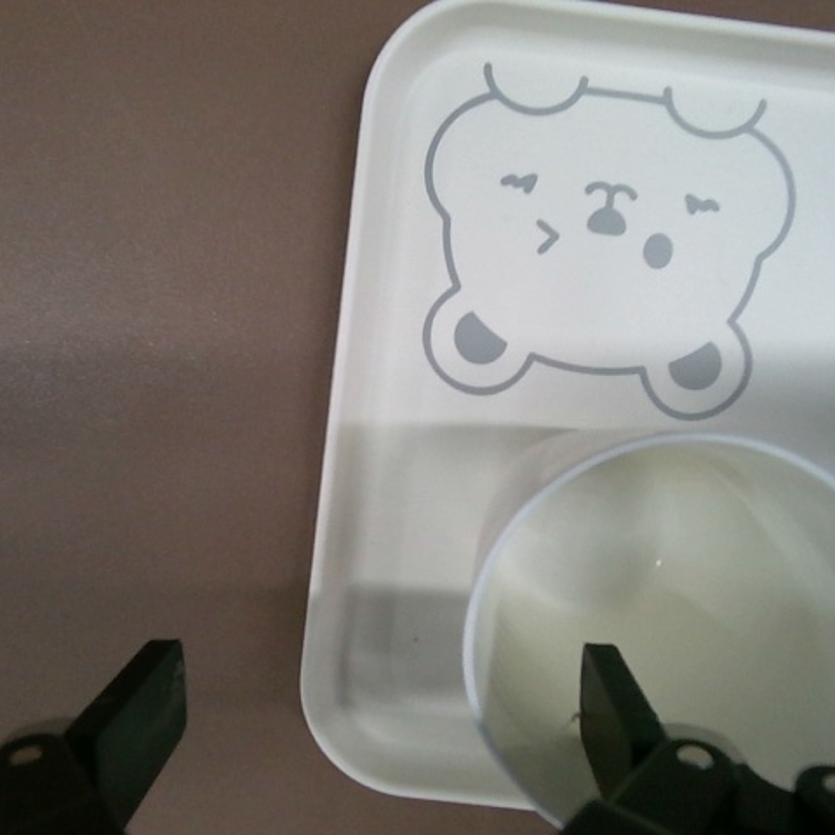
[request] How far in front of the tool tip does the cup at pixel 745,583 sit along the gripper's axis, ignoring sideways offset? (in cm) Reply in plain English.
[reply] Projected onto the approach axis, the distance from the fingertips to the cup at pixel 745,583 comes to 1.0 centimetres.
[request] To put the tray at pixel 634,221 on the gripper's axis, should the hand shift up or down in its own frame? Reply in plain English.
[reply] In the gripper's own frame, the vertical direction toward the tray at pixel 634,221 is up.
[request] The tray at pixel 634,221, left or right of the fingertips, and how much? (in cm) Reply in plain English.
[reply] The sideways correction needed to align the end effector with the tray at pixel 634,221 is 6.9 centimetres to the right.
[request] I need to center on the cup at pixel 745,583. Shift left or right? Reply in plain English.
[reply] In the photo, the cup at pixel 745,583 is found to the right of the gripper.
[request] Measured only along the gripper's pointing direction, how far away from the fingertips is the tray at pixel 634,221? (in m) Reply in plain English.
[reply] To be level with the tray at pixel 634,221, the gripper must still advance 0.035 metres.
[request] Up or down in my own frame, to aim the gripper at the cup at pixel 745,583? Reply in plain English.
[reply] In the gripper's frame, pointing straight at the cup at pixel 745,583 requires the gripper to move up.
